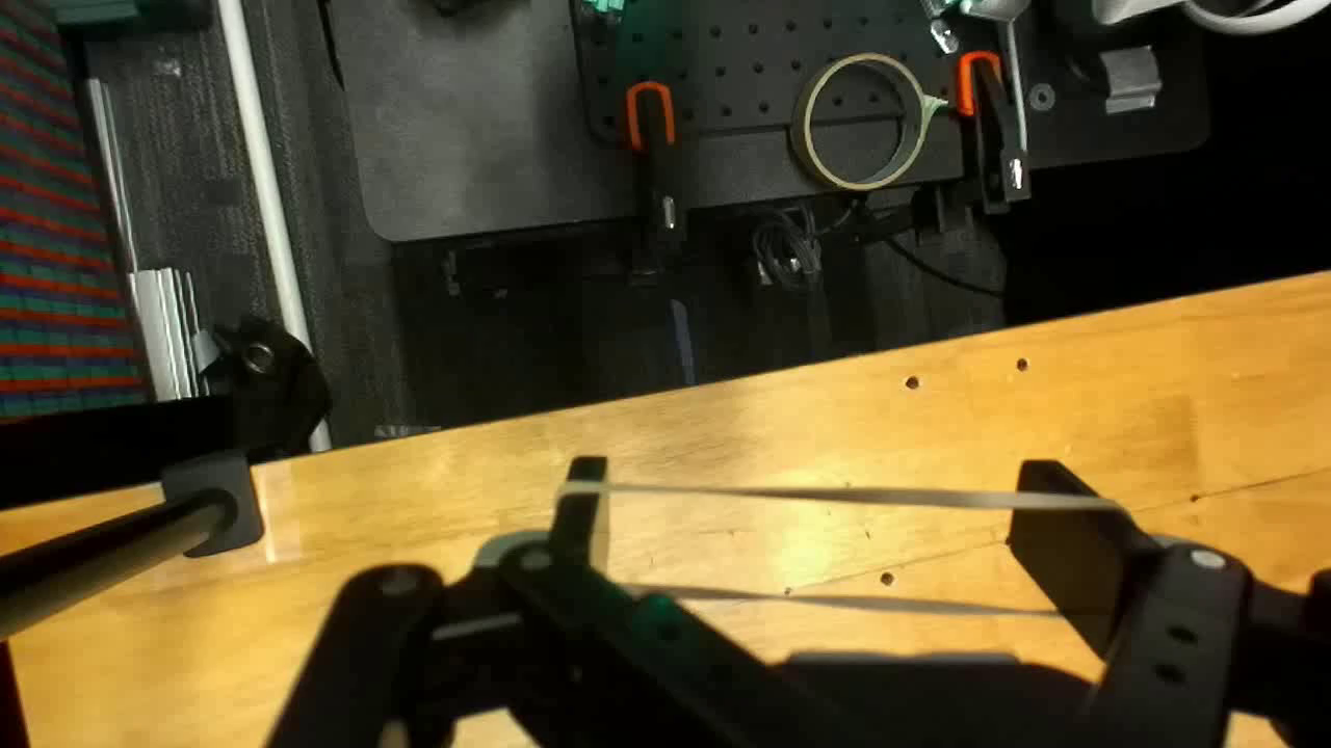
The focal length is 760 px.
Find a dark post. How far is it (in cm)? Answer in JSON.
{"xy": [214, 503], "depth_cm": 43.0}
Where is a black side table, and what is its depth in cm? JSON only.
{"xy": [447, 156], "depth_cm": 52.2}
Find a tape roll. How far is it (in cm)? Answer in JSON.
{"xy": [802, 128], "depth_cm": 53.5}
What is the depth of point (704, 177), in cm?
54.2
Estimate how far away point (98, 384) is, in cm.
109.9
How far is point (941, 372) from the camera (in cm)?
52.7
